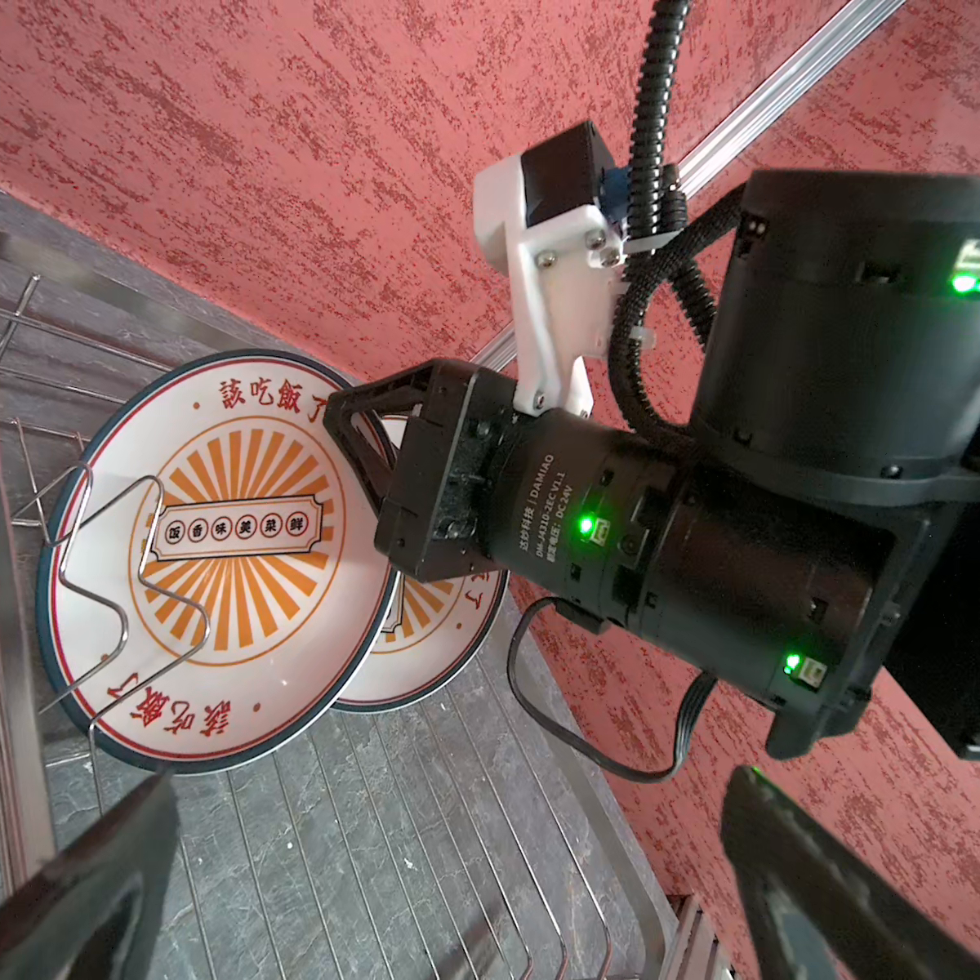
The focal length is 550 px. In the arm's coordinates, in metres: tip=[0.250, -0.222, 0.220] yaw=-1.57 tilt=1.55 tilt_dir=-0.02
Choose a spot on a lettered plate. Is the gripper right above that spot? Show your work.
Lettered plate: at (443, 614)
Where the gripper would land: below the image
Error right in the image ≈ 0.093 m
Error up in the image ≈ 0.197 m
Image right, in the arm's axes = (cos(yaw), sin(yaw)) = (cos(-1.57), sin(-1.57)) = (0.001, -1.000)
Image up, in the arm's axes = (-sin(yaw), cos(yaw)) = (1.000, 0.001)
Move = error right × image right + error up × image up = 0.093 × (0.001, -1.000) + 0.197 × (1.000, 0.001) = (0.197, -0.093) m
New position = tip + move = (0.250, -0.222) + (0.197, -0.093) = (0.447, -0.315) m
Length of the move = √(0.197² + (-0.093)²) = 0.218 m
Lined up (within 0.02 m)? 0.218 ≥ 0.02, so no
